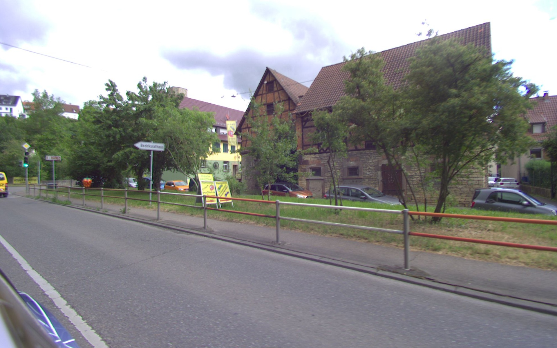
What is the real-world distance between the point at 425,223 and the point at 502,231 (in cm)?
151

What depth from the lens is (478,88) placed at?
17.0ft

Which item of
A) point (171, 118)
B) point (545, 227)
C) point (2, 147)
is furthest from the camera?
point (2, 147)

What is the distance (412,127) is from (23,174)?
56.0 m

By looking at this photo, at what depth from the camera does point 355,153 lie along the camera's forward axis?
2015 cm

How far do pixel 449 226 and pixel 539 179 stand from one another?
1165 inches

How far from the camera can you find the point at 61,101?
205 ft

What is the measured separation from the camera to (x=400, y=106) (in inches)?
315

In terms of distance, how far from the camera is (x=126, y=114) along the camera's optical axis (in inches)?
729

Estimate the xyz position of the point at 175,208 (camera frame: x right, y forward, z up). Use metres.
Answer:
(-3.82, 11.26, -1.35)

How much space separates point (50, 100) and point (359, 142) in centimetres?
7258

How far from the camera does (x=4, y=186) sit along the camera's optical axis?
21.4 meters

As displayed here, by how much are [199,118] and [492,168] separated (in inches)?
551

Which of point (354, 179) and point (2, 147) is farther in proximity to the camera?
point (2, 147)

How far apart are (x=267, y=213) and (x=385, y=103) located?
464 centimetres

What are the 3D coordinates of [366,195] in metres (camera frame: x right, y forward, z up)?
(4.45, 13.97, -1.05)

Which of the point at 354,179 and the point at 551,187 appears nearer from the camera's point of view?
the point at 354,179

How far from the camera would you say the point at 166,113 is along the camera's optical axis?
15.3m

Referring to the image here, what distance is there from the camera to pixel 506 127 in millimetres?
5426

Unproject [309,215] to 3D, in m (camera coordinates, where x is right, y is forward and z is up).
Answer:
(1.06, 8.53, -1.22)

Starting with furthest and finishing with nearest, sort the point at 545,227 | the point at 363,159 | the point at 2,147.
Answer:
the point at 2,147 > the point at 363,159 > the point at 545,227

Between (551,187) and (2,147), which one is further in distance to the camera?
(2,147)

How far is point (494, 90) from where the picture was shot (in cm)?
512
